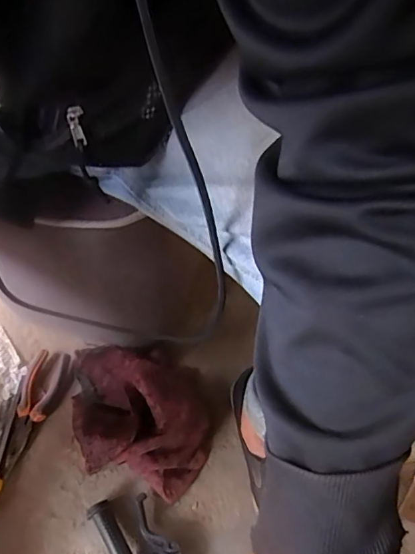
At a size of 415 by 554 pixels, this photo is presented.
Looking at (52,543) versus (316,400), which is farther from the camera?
(52,543)

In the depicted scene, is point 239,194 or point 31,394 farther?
point 31,394

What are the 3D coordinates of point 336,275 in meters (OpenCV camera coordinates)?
(0.056, 0.000, 0.200)

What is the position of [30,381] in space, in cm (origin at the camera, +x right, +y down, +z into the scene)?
(-26.0, 15.7, 69.0)

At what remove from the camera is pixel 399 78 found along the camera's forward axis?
164 mm

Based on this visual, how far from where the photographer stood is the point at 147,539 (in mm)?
563

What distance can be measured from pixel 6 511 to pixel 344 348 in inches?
23.64

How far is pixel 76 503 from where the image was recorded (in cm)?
61.0

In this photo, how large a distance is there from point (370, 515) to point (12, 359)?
2.083ft

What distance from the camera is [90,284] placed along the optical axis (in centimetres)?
53.2

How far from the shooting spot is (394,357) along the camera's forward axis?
19.6 cm

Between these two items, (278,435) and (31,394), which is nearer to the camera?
(278,435)

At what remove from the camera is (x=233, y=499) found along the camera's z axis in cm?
60.6

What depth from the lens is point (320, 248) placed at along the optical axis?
0.664 feet

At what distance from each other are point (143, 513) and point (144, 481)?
0.04 metres

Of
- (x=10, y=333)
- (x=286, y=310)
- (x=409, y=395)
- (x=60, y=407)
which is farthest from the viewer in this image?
(x=10, y=333)

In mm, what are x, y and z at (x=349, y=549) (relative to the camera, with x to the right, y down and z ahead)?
(66, 126, 200)

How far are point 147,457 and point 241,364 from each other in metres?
0.20

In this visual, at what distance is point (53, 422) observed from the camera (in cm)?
66.2

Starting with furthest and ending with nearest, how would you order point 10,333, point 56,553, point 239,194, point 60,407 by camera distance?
1. point 10,333
2. point 60,407
3. point 56,553
4. point 239,194

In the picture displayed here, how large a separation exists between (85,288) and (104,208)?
12.5 cm

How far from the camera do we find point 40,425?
0.66 m

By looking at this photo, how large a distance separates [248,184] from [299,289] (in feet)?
0.45
